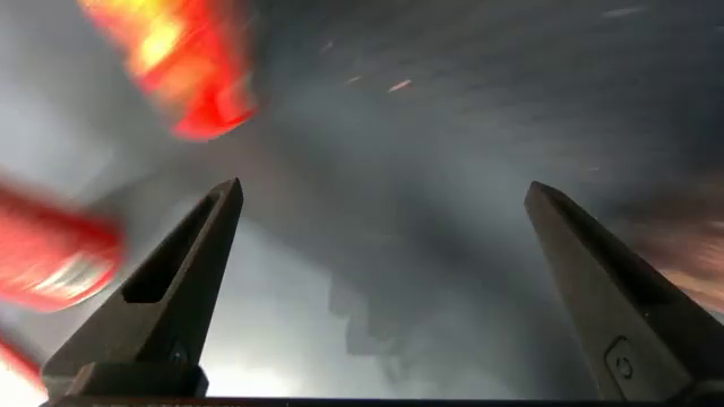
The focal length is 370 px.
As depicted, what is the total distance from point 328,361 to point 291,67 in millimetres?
254

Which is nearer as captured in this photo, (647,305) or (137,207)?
(647,305)

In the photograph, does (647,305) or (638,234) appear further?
(638,234)

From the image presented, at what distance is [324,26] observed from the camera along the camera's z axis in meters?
0.323

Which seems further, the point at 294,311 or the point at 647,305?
the point at 294,311

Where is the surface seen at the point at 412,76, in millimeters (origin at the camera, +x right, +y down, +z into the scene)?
(45, -110, 315)

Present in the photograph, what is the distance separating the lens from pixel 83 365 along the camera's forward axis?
6.3 centimetres

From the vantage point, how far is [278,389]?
0.801 feet

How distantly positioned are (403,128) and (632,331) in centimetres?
27.1

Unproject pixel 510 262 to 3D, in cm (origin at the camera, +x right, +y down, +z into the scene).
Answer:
(11.6, 4.4, 28.4)

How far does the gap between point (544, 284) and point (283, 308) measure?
0.636 ft

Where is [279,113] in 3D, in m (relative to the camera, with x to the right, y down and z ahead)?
(-0.074, -0.086, 0.345)

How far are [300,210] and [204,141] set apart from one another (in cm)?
11.3

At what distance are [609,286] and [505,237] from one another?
0.716 ft

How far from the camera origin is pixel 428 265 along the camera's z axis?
11.12 inches

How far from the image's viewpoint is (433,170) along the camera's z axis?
320 millimetres

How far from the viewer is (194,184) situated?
31.2 cm

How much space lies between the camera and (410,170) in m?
0.320

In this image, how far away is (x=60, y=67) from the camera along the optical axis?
0.365 meters

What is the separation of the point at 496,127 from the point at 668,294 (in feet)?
0.821

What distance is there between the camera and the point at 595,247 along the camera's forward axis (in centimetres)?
9.3
